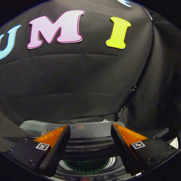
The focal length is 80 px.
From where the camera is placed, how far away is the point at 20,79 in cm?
46.3

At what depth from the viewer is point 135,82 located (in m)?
0.730

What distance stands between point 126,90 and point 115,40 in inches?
21.88

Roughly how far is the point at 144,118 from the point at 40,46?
1105 mm

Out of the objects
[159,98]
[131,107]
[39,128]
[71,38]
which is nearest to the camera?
[71,38]

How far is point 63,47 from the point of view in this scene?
41.2 cm

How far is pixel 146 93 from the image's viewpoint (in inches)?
25.37

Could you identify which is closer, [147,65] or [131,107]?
[147,65]

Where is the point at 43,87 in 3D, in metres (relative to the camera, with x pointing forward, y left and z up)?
(0.572, 0.364, 0.027)

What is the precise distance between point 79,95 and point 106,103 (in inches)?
12.73

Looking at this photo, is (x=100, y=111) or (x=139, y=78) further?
(x=100, y=111)

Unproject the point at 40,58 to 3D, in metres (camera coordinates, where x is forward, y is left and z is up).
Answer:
(0.418, 0.318, 0.241)

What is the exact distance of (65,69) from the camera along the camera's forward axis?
1.706 ft

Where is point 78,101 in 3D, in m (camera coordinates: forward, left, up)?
(0.751, 0.106, -0.113)

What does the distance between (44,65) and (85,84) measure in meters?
0.348

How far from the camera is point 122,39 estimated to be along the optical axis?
1.423ft

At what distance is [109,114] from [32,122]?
4.206ft

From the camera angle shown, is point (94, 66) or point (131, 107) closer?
point (94, 66)

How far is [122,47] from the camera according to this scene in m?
0.476

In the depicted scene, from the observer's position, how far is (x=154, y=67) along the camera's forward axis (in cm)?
51.5

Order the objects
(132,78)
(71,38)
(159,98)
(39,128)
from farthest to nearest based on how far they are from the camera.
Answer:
(39,128) > (132,78) > (159,98) > (71,38)

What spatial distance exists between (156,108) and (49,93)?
930 mm

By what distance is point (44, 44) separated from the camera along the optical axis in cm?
36.6
